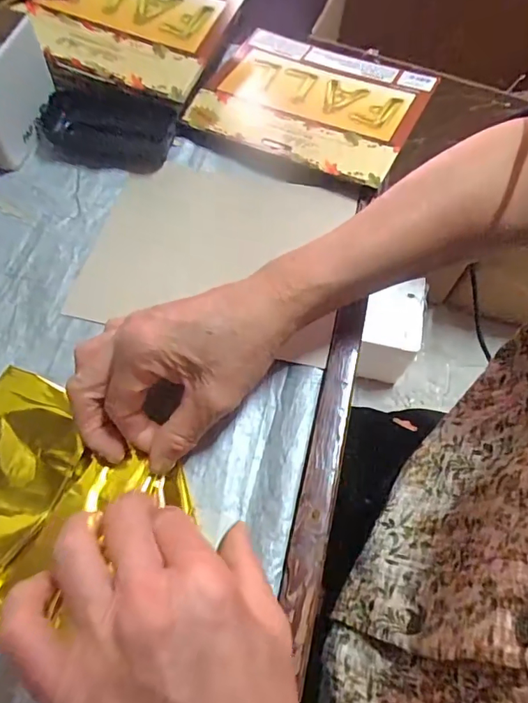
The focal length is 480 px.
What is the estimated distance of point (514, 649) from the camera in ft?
0.622

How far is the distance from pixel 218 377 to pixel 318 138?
25.8 centimetres

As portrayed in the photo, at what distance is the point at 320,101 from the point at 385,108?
59 mm

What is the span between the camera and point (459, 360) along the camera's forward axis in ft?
3.762

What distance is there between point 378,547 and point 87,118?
0.418 metres

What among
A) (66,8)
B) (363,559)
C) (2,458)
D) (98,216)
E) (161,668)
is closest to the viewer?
(161,668)

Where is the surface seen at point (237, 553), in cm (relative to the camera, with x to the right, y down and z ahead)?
(-1.4, 11.1, 26.4)

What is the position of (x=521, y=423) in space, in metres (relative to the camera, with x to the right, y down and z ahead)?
(0.163, 0.046, 0.303)

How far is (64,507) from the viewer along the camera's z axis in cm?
28.4

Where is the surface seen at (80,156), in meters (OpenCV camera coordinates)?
(-0.159, -0.169, 0.415)

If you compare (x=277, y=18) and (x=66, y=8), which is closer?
(x=66, y=8)

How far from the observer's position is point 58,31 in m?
0.427

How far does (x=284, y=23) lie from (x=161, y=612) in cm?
147.6

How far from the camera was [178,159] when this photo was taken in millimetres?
417

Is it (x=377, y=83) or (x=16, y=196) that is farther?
(x=377, y=83)

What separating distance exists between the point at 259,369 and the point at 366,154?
0.231 metres

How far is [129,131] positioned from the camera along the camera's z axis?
0.412 m

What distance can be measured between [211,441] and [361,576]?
0.443ft

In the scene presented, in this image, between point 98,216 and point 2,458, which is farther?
point 98,216

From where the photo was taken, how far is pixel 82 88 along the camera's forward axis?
41.2 centimetres

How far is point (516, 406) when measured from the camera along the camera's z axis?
32.0 centimetres

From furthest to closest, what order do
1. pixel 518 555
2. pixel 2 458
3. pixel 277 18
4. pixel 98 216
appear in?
pixel 277 18
pixel 98 216
pixel 2 458
pixel 518 555

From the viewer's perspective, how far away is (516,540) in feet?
0.721
